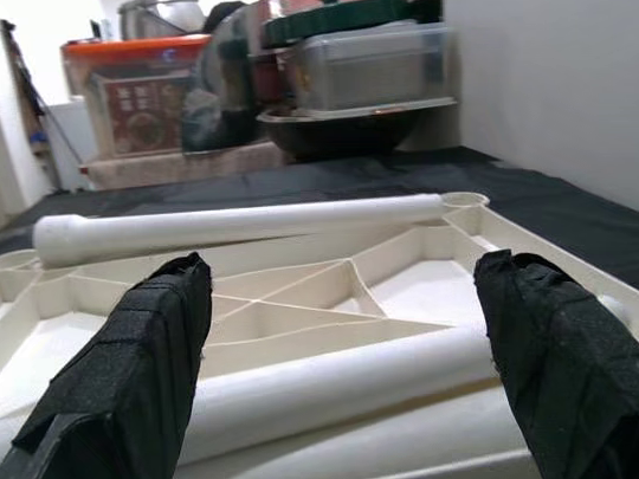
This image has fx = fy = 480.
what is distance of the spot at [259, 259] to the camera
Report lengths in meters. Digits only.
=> 0.464
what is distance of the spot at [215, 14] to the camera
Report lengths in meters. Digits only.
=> 1.321
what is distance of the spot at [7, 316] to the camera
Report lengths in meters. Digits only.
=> 0.381
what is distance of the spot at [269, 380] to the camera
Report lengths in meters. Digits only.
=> 0.208
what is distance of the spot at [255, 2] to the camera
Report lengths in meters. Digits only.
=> 1.246
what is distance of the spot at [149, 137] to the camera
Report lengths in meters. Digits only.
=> 1.233
